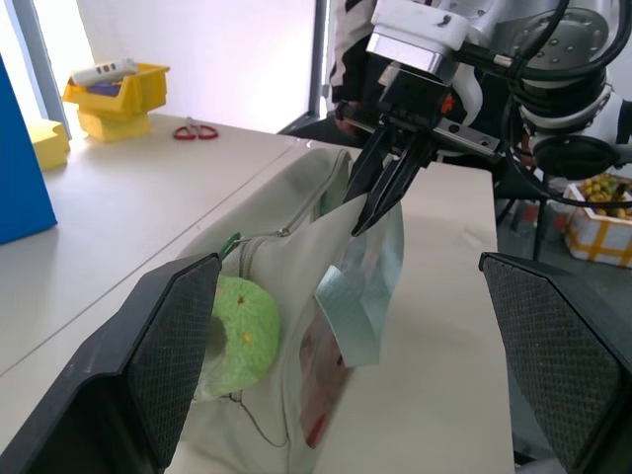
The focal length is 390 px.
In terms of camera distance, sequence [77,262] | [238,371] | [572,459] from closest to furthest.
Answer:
[572,459]
[238,371]
[77,262]

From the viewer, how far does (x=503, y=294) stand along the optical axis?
9.0cm

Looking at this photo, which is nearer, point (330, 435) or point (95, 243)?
point (330, 435)

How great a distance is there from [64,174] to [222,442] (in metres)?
0.597

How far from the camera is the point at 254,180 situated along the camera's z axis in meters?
0.645

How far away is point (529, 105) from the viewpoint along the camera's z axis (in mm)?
300

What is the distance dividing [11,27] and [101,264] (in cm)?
80.2

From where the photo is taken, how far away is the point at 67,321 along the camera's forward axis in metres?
0.355

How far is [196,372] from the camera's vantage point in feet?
0.270

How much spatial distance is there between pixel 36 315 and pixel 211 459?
0.241 meters

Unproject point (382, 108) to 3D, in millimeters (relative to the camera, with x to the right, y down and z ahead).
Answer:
(41, -85, 249)

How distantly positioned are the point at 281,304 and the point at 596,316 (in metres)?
0.143

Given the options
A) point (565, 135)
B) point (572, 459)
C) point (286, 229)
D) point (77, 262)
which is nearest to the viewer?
point (572, 459)

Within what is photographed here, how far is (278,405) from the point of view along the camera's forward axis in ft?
0.641

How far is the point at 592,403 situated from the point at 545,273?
0.025 m

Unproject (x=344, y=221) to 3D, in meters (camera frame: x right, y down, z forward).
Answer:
(0.014, -0.010, 0.214)

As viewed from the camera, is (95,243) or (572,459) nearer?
(572,459)

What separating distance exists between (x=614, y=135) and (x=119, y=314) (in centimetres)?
38.1

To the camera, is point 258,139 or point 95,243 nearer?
point 95,243

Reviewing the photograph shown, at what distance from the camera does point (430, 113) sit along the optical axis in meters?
0.238

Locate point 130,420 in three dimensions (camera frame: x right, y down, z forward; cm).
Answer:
(-2.9, 2.8, 6.0)

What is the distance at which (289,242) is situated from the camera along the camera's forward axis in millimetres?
201

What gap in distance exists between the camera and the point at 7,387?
0.964 feet
